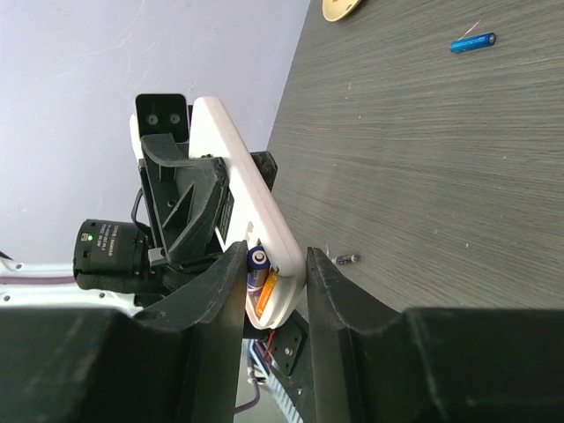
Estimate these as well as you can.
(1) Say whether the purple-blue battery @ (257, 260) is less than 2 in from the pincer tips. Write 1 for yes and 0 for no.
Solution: 1
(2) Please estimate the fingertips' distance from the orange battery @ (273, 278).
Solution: Estimated at 13 mm.
